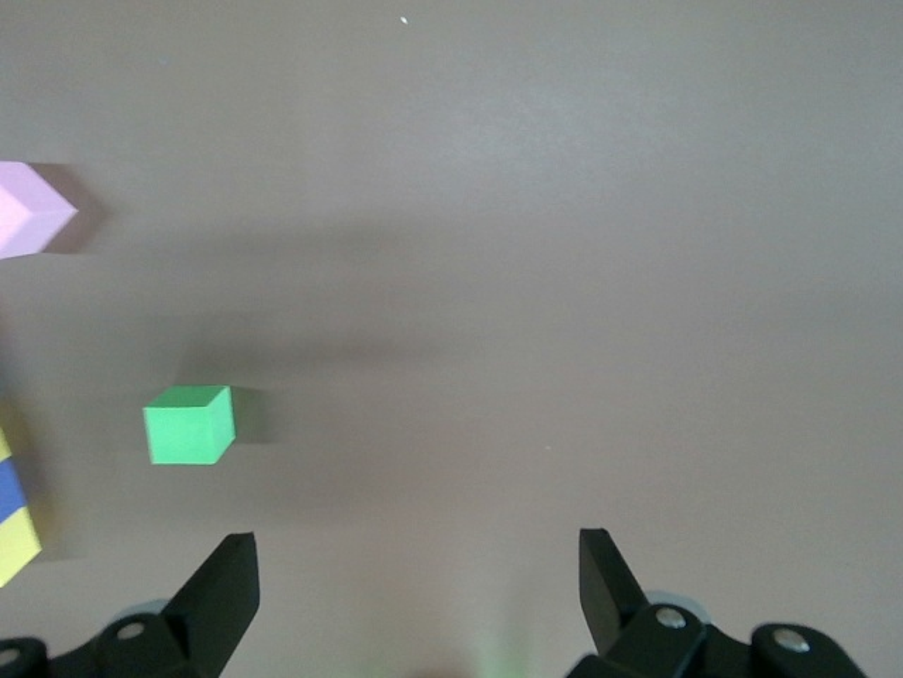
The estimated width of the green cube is 8 cm.
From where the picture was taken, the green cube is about 52 cm away.
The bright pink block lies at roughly 47 cm from the camera.
